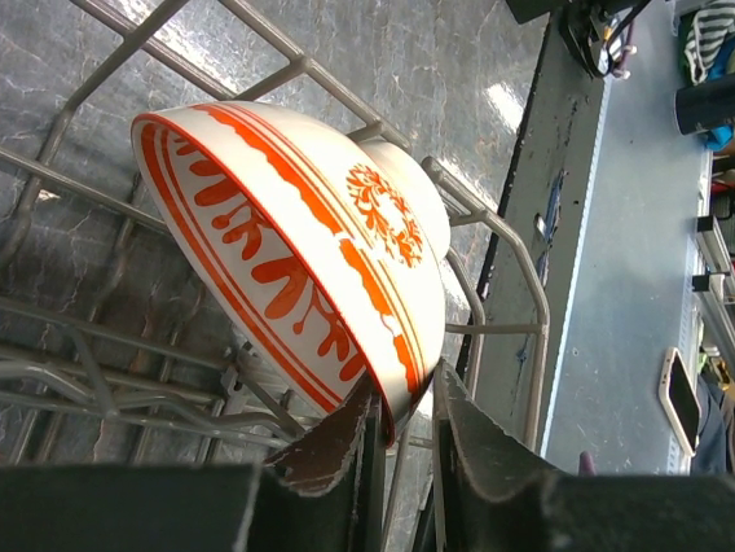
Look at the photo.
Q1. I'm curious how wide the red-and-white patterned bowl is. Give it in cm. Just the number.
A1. 8.4

